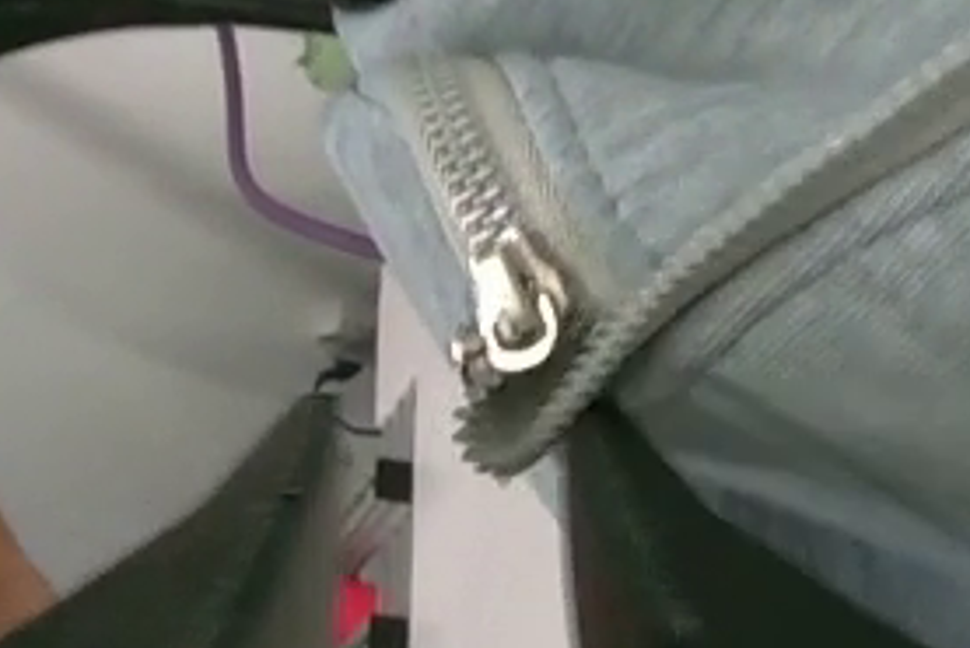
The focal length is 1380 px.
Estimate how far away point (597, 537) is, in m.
0.11
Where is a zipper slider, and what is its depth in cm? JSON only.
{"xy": [516, 288], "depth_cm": 14.7}
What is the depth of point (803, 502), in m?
0.15
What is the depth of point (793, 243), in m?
0.14
